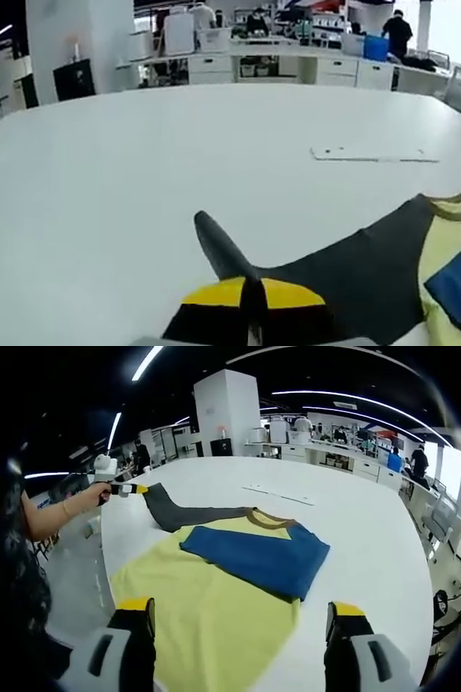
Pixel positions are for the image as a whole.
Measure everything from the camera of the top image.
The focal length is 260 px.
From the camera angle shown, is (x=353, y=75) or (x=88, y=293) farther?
(x=353, y=75)

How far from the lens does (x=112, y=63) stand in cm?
233.4

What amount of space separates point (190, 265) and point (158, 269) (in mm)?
38

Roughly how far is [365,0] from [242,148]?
7.009 m

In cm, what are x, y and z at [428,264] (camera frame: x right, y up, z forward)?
(23.3, -11.0, 22.3)

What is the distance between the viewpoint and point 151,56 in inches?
88.53

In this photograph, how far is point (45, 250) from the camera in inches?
11.69

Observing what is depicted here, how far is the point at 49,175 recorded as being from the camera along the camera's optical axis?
0.495m

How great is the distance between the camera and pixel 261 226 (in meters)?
0.331

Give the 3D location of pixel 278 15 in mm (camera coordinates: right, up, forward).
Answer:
(1024, 3551, 4885)

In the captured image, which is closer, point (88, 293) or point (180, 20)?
point (88, 293)

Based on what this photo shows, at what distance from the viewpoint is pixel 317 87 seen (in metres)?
0.912

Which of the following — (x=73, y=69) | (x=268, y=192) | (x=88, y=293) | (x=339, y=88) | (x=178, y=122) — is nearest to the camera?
(x=88, y=293)

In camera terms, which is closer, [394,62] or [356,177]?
[356,177]

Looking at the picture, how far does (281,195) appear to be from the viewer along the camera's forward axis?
0.385 m

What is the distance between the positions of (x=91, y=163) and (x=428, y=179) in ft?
2.287

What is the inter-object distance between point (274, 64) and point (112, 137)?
431.7cm

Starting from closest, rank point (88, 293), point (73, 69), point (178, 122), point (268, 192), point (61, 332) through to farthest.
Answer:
point (61, 332) < point (88, 293) < point (268, 192) < point (178, 122) < point (73, 69)

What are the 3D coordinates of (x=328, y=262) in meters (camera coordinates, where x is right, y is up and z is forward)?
(0.110, -0.103, 0.262)

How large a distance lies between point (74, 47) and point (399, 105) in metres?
2.669

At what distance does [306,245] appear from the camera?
0.965 feet

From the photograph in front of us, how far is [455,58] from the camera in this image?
3033 mm

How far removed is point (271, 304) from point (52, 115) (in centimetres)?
118.7
